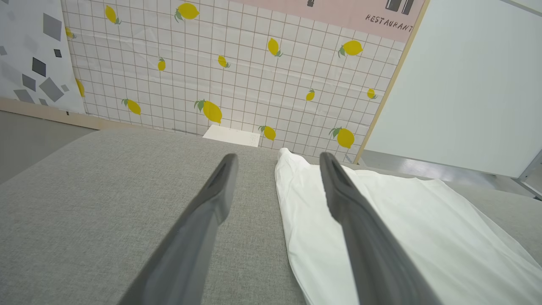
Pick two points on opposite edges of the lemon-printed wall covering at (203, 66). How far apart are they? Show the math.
Real size ≈ 119.6 cm
Edge pixels: (68, 44), (381, 96)
Size in pixels = √((381 - 68)² + (96 - 44)²) = 317 px
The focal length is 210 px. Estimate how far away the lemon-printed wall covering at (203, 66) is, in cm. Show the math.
Distance = focal length · real size / size in pixels = 210 · 119.6 / 317 = 79.2 cm
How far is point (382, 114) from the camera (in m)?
0.991
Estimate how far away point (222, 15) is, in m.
0.688
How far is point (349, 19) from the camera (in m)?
0.676
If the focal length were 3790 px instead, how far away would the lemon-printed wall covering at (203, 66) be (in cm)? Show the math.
Distance = focal length · real size / size in pixels = 3790 · 119.6 / 317 = 1429.9 cm
